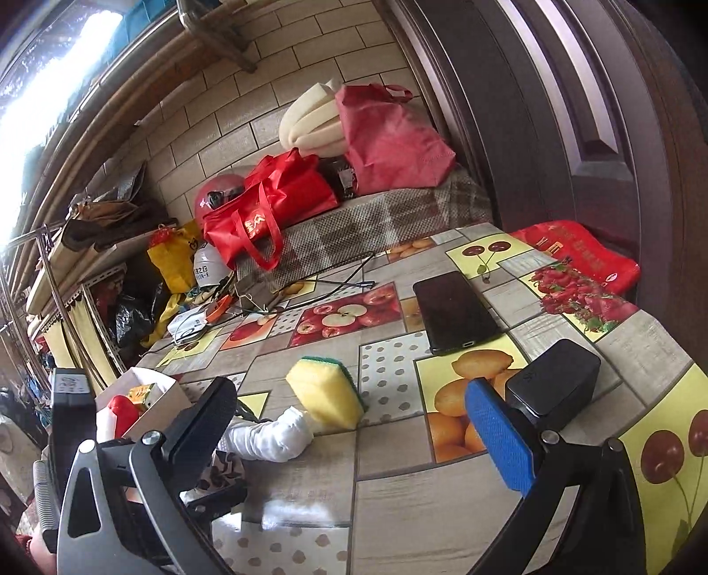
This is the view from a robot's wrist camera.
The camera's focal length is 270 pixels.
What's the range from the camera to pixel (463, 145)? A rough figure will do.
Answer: 64 cm
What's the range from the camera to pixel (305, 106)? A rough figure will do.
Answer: 63 cm
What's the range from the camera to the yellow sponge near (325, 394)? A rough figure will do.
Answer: 19 cm
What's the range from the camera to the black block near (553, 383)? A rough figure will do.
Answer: 13 cm
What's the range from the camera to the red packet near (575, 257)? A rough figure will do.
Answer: 43 cm
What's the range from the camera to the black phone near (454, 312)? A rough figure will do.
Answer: 29 cm
